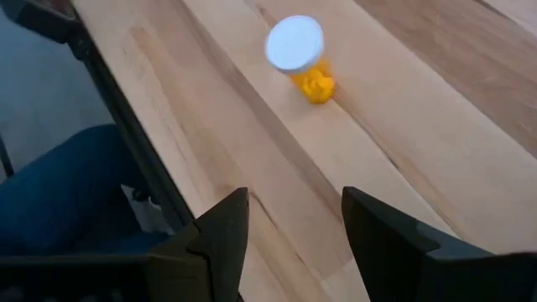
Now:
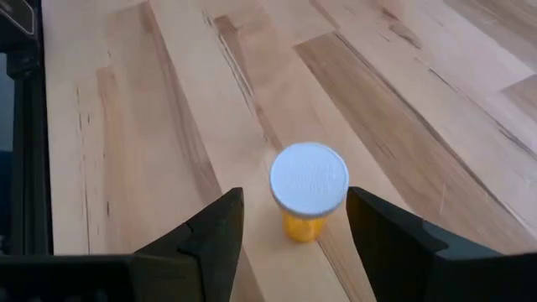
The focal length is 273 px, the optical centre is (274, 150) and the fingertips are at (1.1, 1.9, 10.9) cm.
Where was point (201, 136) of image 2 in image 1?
[224, 50]
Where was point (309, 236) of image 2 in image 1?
[324, 96]
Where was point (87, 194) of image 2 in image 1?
[167, 124]
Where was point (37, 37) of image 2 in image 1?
[77, 19]
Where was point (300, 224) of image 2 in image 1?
[314, 87]
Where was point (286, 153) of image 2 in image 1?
[276, 29]
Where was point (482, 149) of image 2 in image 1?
out of view
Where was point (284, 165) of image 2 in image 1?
[278, 38]
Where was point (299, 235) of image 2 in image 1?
[317, 97]
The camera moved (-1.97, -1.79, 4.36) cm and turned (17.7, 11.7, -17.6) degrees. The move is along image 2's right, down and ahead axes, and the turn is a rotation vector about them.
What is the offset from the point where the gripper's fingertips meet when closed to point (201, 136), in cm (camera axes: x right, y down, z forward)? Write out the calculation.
Same point in image 1: (224, 50)
Lens distortion: small
With the camera's turn undone = (224, 50) rotated by (-17.7, -11.7, 17.6) degrees = (190, 117)
Disparity in y = 117 - 136 = -19 px
Pixels from centre = 117 - 150 = -33 px
Depth = (focal length * move down - pixels from centre * move ahead) / disparity = (273 * (-1.79) - (-33) * 4.36) / (-19) = (-488.67 - (-143.88)) / (-19) = -344.79 / (-19) = 18.1 cm
Right of the camera = (x - centre x) * depth / focal length = (201 - 274) * 18.1 / 273 = -4.8 cm
Down from the camera = (y - centre y) * depth / focal length = (136 - 150) * 18.1 / 273 = -0.9 cm
From the fingertips = (right, down, depth) - fingertips = (-4.8, -0.9, 18.1) - (1.1, 1.9, 10.9) = (-5.9, -2.8, 7.2) cm
Would closing now pinch that exact spot? no
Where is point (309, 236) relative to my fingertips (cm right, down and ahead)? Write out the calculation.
Same point in image 1: (324, 96)
Lens distortion: small
With the camera's turn undone = (324, 96) rotated by (-17.7, -11.7, 17.6) degrees = (269, 189)
Disparity in y = 189 - 236 = -47 px
Pixels from centre = 189 - 150 = 39 px
Depth = (focal length * move down - pixels from centre * move ahead) / disparity = (273 * (-1.79) - 39 * 4.36) / (-47) = (-488.67 - 170.04) / (-47) = -658.71 / (-47) = 14.0 cm
Right of the camera = (x - centre x) * depth / focal length = (309 - 274) * 14.0 / 273 = 1.8 cm
Down from the camera = (y - centre y) * depth / focal length = (236 - 150) * 14.0 / 273 = 4.4 cm
From the fingertips = (right, down, depth) - fingertips = (1.8, 4.4, 14.0) - (1.1, 1.9, 10.9) = (0.7, 2.5, 3.1) cm
Would closing now pinch that exact spot? no
